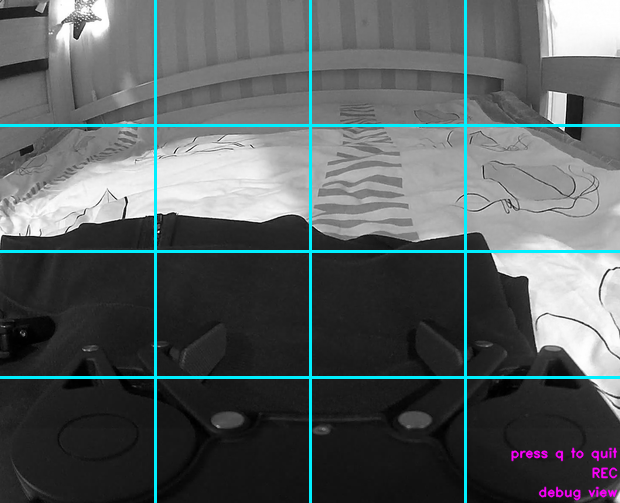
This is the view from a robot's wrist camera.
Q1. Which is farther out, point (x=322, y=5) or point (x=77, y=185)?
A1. Point (x=322, y=5) is further.

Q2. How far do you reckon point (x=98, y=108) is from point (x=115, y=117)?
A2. That's roughly 0.102 m.

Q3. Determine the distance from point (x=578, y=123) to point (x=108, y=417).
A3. Looks like 0.949 m.

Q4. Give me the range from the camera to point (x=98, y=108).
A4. The camera is 1.034 m from point (x=98, y=108).

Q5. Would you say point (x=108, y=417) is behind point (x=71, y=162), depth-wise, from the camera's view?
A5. No

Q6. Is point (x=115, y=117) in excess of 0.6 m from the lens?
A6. Yes

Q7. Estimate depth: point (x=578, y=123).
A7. Roughly 0.540 m from the viewpoint.

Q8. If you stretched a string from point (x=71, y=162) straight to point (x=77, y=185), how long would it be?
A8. ~0.354 m

